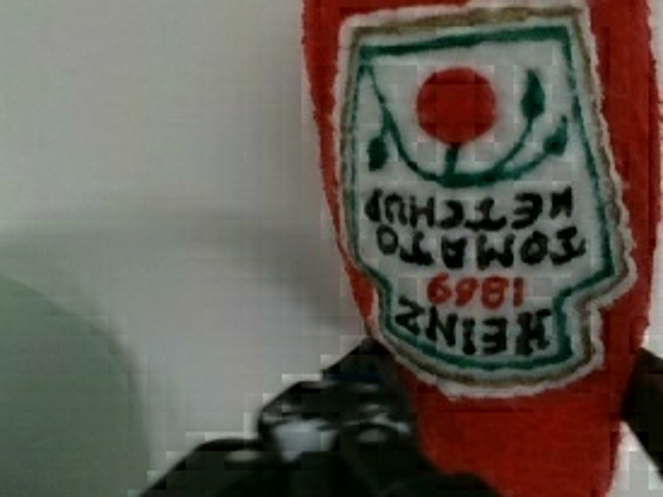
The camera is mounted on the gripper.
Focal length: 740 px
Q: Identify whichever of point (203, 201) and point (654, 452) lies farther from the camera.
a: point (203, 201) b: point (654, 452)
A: a
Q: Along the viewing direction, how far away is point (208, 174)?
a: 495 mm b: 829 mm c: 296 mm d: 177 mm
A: d
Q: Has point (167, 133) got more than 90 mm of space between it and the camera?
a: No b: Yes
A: b
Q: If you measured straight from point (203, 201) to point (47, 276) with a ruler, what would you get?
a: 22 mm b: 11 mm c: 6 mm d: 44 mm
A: d
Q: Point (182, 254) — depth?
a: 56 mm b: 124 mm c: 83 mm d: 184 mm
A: d
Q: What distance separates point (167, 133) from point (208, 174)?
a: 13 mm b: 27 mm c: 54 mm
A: a
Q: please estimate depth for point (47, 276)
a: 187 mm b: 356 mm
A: a
